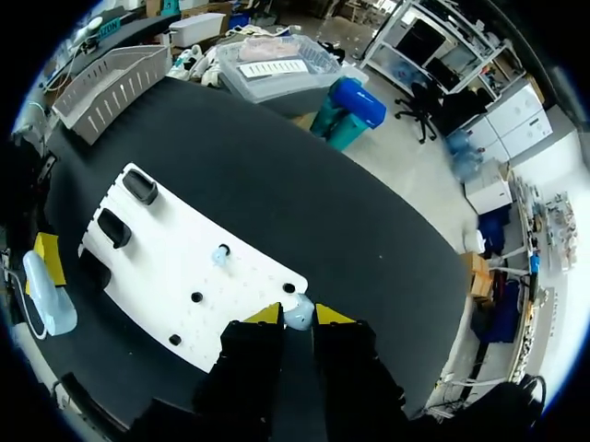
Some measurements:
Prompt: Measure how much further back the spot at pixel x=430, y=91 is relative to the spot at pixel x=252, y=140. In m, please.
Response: Just about 1.247 meters.

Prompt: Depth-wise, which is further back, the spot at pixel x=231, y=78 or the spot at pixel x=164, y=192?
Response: My answer is the spot at pixel x=231, y=78.

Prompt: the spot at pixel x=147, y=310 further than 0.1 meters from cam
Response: yes

